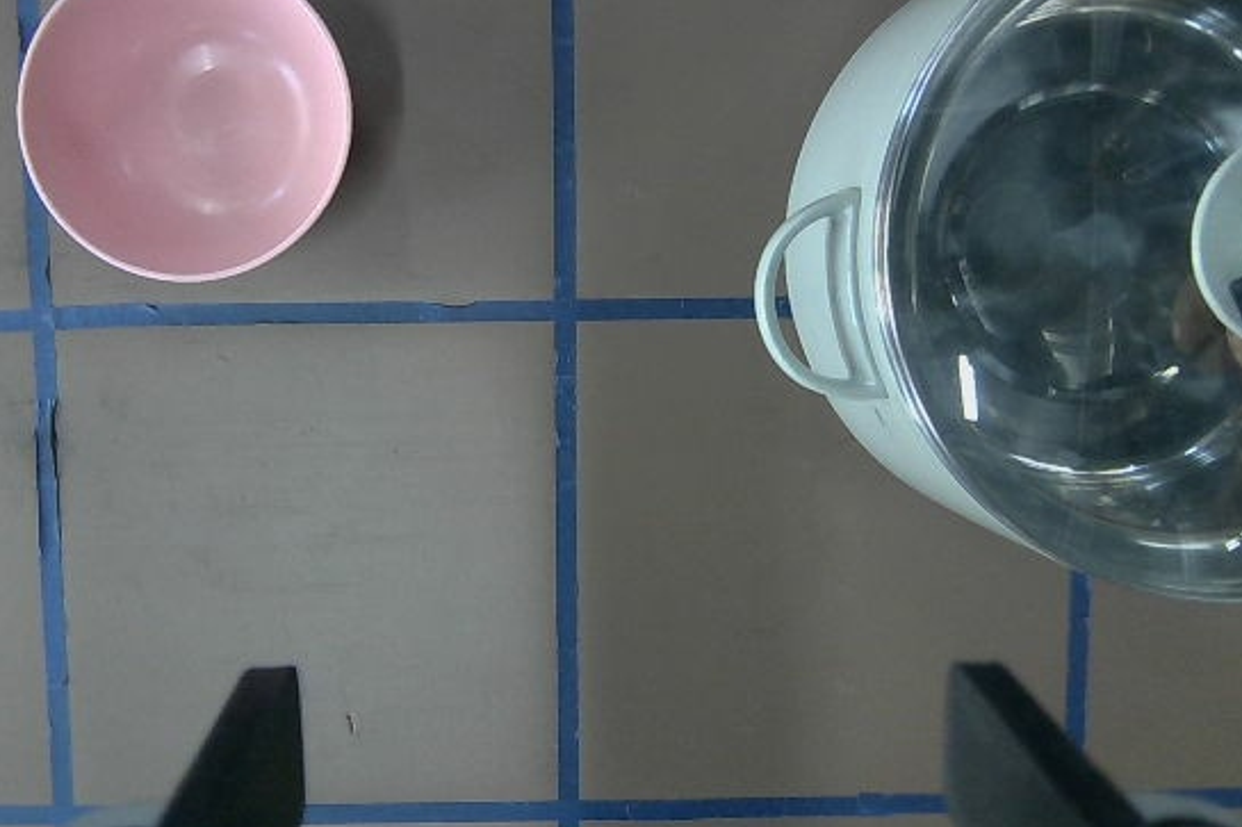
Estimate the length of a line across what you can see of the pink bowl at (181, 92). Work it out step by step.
Real span ~ 13.4 cm
Opposite edges: (19, 113), (349, 113)
Span in pixels = 349 - 19 = 330 px
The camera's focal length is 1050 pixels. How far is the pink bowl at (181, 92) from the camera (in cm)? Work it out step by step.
Depth = focal length * real span / span in pixels = 1050 * 13.4 / 330 = 42.6 cm
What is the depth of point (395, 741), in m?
0.50
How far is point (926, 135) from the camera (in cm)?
35.6
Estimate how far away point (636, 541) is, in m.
0.49
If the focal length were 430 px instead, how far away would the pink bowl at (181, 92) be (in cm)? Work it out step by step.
Depth = focal length * real span / span in pixels = 430 * 13.4 / 330 = 17.5 cm
